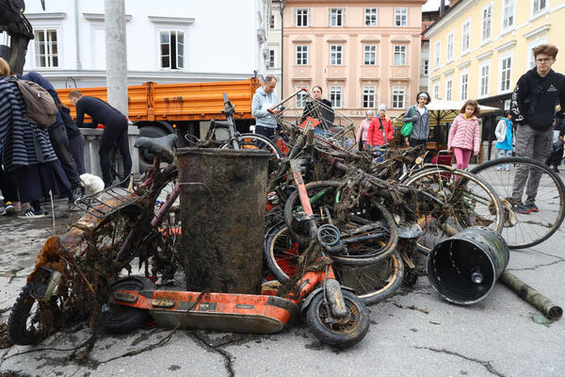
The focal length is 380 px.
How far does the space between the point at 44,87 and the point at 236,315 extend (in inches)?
185

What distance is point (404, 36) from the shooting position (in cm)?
4003

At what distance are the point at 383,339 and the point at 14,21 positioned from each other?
655 cm

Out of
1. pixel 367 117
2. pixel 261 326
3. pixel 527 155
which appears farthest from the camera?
pixel 367 117

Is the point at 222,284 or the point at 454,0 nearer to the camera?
the point at 222,284

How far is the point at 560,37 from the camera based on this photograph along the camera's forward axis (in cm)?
1767

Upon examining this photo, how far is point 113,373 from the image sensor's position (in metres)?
1.82

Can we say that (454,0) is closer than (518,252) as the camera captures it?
No

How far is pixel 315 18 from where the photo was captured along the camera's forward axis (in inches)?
1588

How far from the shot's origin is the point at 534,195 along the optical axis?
15.5 feet

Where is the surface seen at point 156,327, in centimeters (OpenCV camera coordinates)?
(-76, 83, 226)

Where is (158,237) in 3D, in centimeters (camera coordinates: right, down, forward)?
(-88, 35, 268)

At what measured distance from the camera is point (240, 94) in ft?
39.3

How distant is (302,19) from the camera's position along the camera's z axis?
133 feet

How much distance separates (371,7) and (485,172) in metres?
41.9

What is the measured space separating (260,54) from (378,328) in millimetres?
24515

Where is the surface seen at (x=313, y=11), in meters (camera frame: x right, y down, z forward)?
(3.27, -18.87, 40.19)

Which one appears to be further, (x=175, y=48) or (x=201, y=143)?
(x=175, y=48)

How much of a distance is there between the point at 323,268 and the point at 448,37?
34453mm

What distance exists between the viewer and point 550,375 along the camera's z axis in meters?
1.81

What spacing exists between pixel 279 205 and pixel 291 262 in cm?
57

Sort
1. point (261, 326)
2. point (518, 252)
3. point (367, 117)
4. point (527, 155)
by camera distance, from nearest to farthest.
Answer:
point (261, 326) → point (518, 252) → point (527, 155) → point (367, 117)

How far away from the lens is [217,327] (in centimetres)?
217
